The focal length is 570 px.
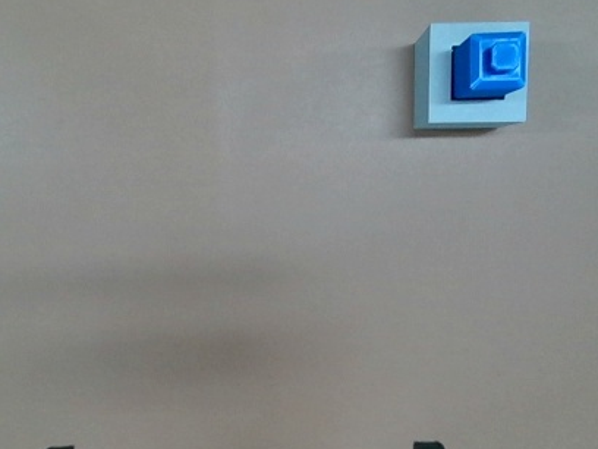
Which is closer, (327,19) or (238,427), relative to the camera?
(327,19)

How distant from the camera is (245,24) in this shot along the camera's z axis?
609mm

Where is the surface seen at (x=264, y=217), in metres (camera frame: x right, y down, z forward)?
(-0.038, -0.007, 0.626)

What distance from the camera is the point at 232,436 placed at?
0.648m

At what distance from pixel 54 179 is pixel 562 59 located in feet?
1.849

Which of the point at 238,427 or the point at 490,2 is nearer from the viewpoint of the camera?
the point at 490,2

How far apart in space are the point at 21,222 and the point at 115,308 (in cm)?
14.4

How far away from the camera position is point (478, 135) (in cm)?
61.2

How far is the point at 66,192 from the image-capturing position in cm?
62.8

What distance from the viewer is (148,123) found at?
2.037 ft

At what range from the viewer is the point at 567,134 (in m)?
0.609

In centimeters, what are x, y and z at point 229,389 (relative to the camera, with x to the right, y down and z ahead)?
(-8.1, 19.0, 64.3)

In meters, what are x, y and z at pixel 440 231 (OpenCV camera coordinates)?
(0.154, 0.008, 0.622)

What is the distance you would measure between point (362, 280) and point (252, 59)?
0.882 feet

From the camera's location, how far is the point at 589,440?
637 millimetres

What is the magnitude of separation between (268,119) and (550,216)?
32.2 cm

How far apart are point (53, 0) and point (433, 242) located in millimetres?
489

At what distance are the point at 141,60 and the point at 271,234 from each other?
0.235 metres

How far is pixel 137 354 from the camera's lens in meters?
0.642

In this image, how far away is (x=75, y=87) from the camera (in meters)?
0.618
